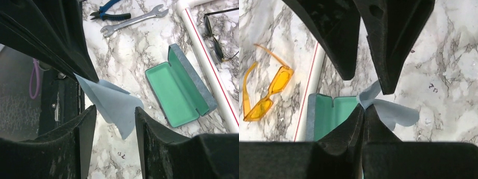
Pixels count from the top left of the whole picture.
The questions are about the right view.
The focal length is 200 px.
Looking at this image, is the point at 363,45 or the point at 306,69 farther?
the point at 306,69

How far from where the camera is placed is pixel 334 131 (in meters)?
0.10

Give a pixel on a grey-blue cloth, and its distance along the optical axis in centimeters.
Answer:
[390,112], 16.7 centimeters

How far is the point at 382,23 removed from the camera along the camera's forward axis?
112 millimetres

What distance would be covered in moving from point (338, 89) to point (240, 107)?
0.26 m

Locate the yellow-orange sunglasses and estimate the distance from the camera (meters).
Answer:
[281, 80], 0.462 meters

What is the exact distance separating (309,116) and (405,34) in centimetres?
25.0

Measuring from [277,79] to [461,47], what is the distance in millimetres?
379

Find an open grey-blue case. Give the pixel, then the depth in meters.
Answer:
(328,117), 0.402 meters

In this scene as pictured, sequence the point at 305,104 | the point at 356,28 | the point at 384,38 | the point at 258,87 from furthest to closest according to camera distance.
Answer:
the point at 258,87, the point at 305,104, the point at 356,28, the point at 384,38

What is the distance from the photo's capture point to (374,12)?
0.11m

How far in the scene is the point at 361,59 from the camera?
1.412 ft

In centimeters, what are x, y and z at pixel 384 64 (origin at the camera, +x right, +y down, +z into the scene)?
(1.8, -1.7, 14.1)

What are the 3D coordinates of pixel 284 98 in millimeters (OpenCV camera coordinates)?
(-167, 20, 477)

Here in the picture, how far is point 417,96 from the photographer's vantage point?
0.38 meters

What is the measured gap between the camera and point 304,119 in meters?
0.42

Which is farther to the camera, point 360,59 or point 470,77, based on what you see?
point 360,59

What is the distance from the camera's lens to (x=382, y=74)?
14.8 centimetres

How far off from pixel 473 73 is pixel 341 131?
34.3 cm

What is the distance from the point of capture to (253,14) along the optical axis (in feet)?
1.81
